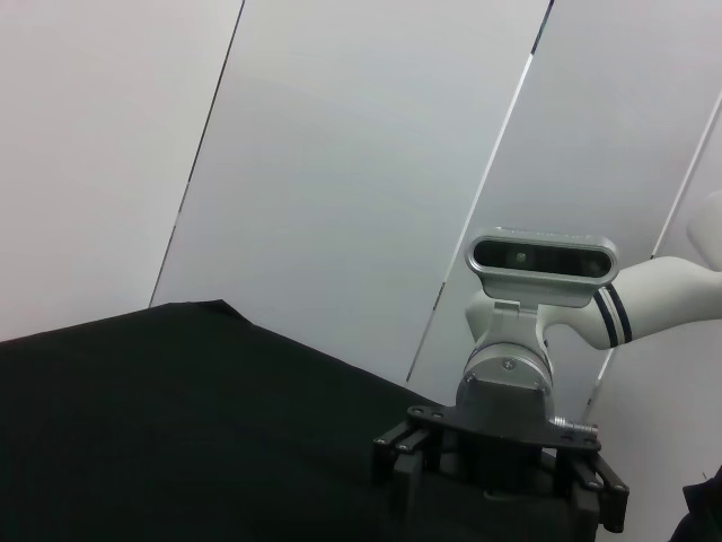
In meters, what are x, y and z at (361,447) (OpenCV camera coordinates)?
(0.008, 0.174, 0.693)

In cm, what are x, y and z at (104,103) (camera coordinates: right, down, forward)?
(-27.5, -18.9, 76.6)

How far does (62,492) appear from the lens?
1.511 ft

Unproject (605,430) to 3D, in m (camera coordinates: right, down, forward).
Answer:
(0.534, 0.332, 1.471)

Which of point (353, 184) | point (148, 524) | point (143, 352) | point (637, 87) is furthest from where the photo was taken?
point (637, 87)

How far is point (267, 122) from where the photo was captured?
3.229 ft

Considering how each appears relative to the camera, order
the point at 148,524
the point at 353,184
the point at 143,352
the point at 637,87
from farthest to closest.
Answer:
the point at 637,87
the point at 353,184
the point at 143,352
the point at 148,524

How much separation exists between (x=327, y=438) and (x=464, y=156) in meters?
0.455

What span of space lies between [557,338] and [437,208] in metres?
0.694

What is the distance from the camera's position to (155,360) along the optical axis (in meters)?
0.739

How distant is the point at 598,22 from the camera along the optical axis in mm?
1458

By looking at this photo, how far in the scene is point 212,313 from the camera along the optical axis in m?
0.995

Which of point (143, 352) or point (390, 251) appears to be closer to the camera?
point (143, 352)

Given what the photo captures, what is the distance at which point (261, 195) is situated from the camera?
99.6 centimetres

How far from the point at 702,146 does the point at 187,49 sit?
107.5cm

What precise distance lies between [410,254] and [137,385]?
1.457 ft

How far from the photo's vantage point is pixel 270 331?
100.3cm

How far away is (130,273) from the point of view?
0.947m

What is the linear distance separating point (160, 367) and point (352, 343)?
13.19 inches

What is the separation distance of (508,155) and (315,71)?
69.5 cm

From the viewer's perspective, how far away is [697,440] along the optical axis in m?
1.387

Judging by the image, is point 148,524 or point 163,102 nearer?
point 148,524

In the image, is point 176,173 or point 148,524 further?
point 176,173
